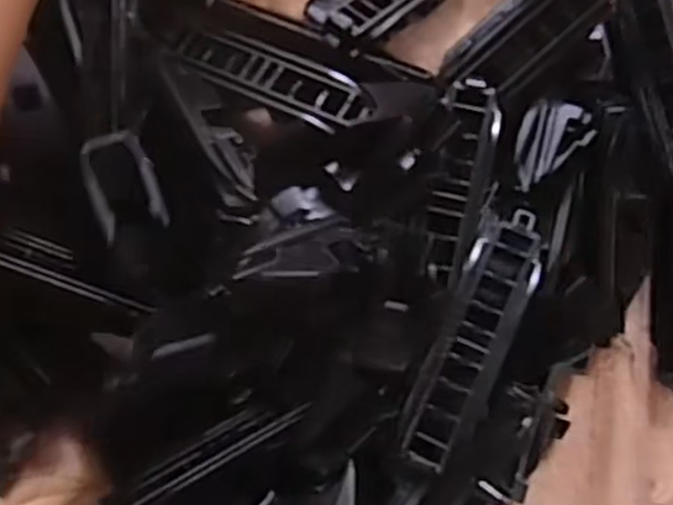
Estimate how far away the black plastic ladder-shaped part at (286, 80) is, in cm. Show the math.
Edges: (174, 44), (371, 114)
Physical size ~ 6.7 cm
Size in pixels = sqrt((371 - 174)**2 + (114 - 44)**2) = 209 px
Focal length ~ 810 px
Depth = focal length * physical size / size in pixels = 810 * 6.7 / 209 = 26.0 cm
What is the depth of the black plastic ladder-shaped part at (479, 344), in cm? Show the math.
Edges: (528, 214), (416, 473)
Physical size ~ 8.3 cm
Size in pixels = sqrt((528 - 416)**2 + (473 - 214)**2) = 282 px
Depth = focal length * physical size / size in pixels = 810 * 8.3 / 282 = 23.8 cm
